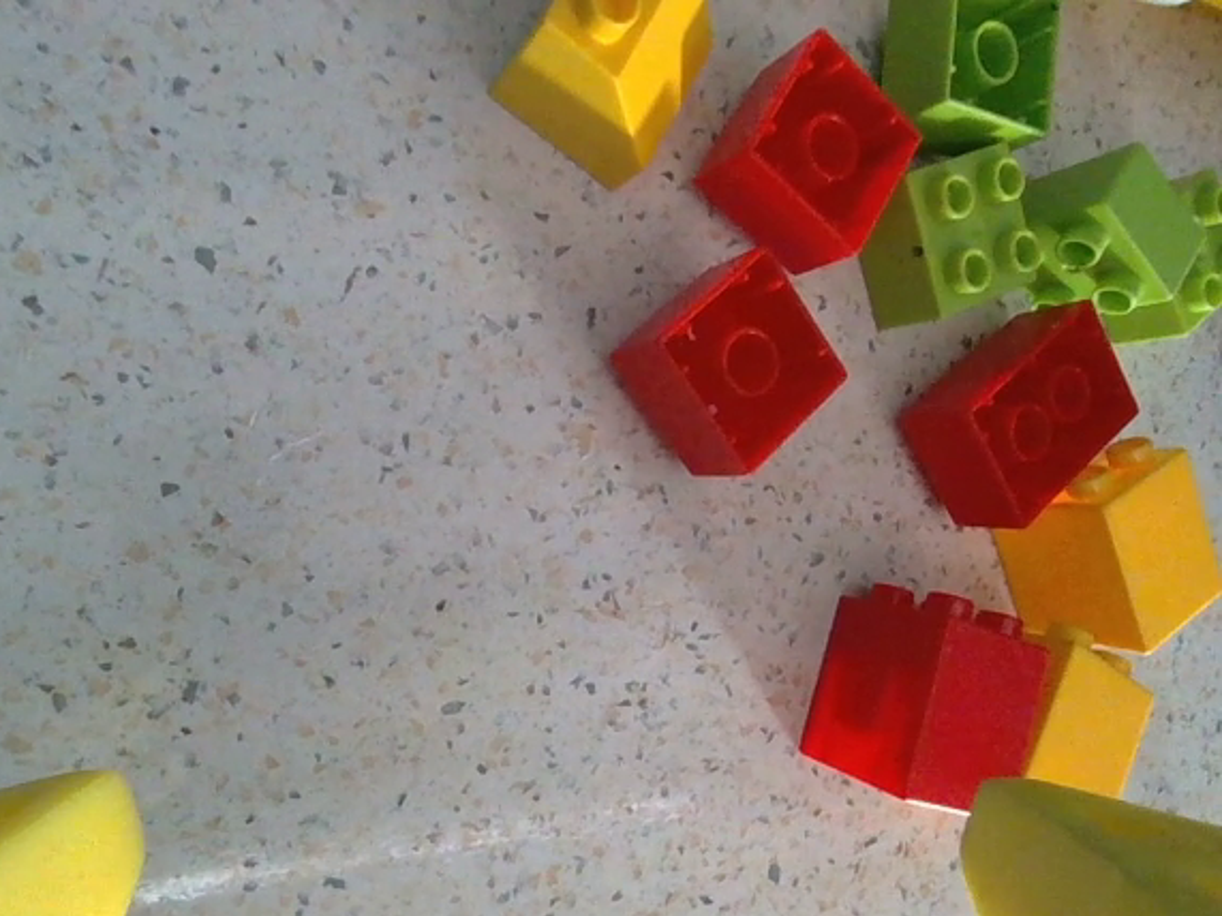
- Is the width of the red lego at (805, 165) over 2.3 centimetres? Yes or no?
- yes
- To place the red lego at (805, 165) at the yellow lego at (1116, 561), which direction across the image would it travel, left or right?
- right
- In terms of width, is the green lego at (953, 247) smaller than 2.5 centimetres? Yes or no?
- no
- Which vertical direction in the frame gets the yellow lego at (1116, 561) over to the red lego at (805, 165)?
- up
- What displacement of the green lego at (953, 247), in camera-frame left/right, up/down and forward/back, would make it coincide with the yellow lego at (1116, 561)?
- 4.1 centimetres right, then 6.9 centimetres down, then 0.8 centimetres forward
